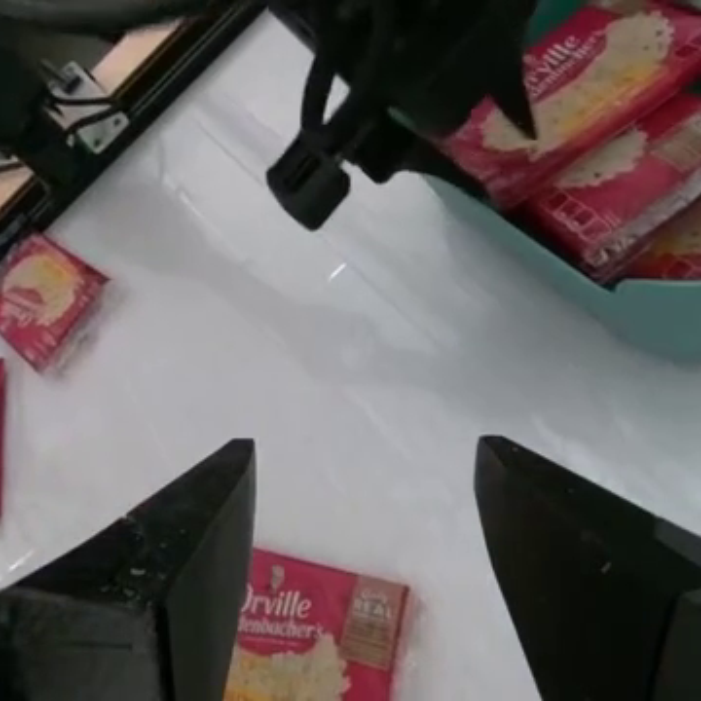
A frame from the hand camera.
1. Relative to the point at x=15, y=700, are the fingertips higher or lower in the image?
Higher.
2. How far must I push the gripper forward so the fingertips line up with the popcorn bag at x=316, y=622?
Approx. 18 cm.
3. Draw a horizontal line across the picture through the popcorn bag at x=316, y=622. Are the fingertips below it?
No.
